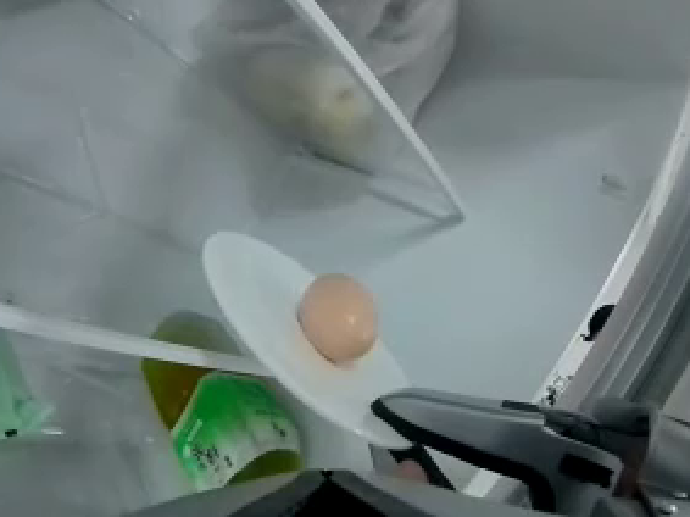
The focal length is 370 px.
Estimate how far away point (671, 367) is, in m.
0.215
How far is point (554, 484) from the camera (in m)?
0.124
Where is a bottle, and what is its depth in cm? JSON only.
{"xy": [232, 432], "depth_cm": 30.5}
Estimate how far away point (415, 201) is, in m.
0.374
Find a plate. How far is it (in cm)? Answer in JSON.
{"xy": [254, 281], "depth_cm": 18.9}
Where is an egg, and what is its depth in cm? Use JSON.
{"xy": [337, 313], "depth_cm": 18.6}
